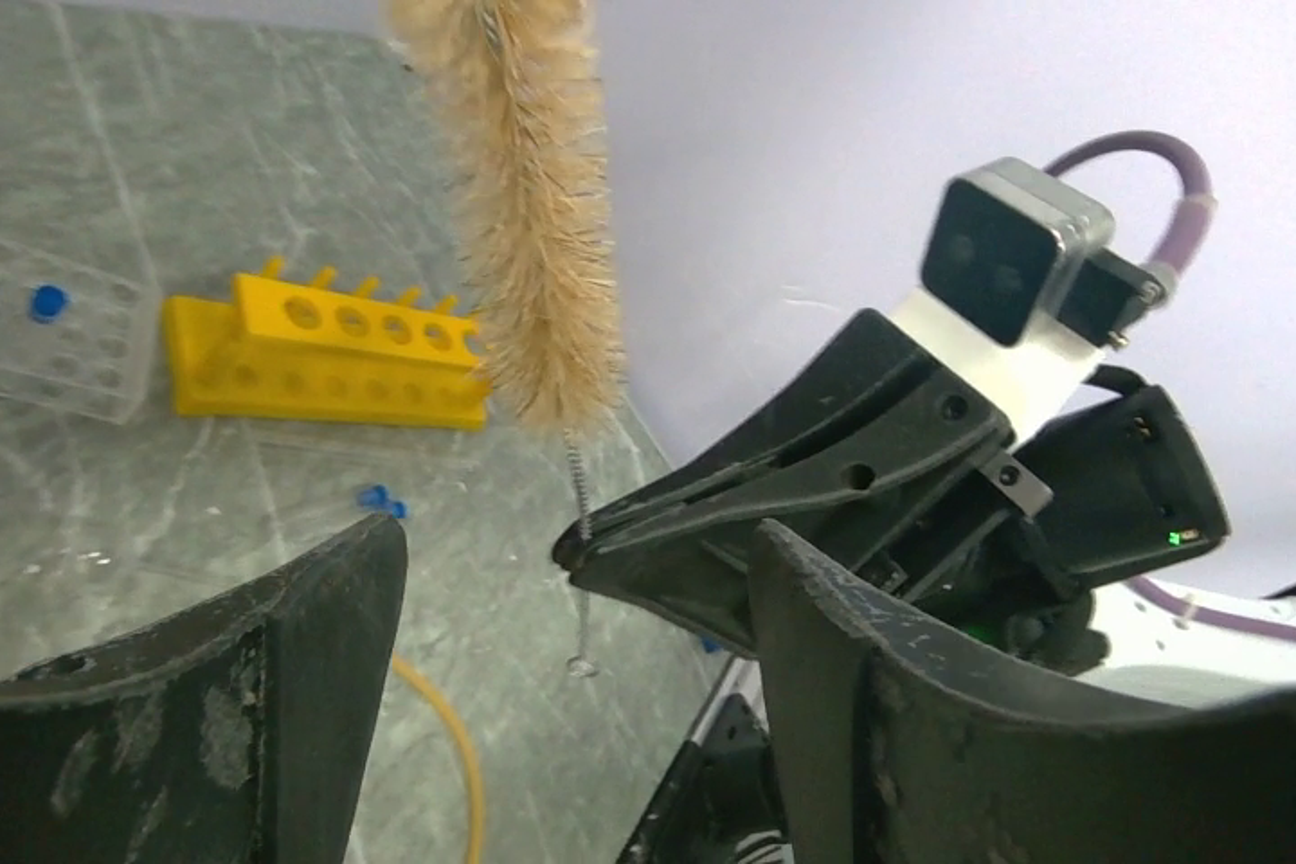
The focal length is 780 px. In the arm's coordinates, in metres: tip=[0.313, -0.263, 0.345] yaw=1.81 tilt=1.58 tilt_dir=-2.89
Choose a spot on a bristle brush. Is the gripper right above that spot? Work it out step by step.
Bristle brush: pixel (499, 53)
Going straight down, the gripper lands at: (58, 829)
Gap right in the picture ≈ -0.061 m (measured parallel to the ground, though from here the point appears right of the landing spot)
Gap up in the picture ≈ 0.025 m
Picture right, in the arm's axes = (cos(yaw), sin(yaw)) = (cos(1.81), sin(1.81)) = (-0.237, 0.972)
Picture up, in the arm's axes = (-sin(yaw), cos(yaw)) = (-0.972, -0.237)
Move = gap right × picture right + gap up × picture up = -0.061 × (-0.237, 0.972) + 0.025 × (-0.972, -0.237) = (-0.010, -0.065) m
New position = tip + move = (0.313, -0.263) + (-0.010, -0.065) = (0.303, -0.328) m
Distance to move = √((-0.010)² + (-0.065)²) = 0.066 m
Lined up (within 0.02 m)? 0.066 ≥ 0.02, so no
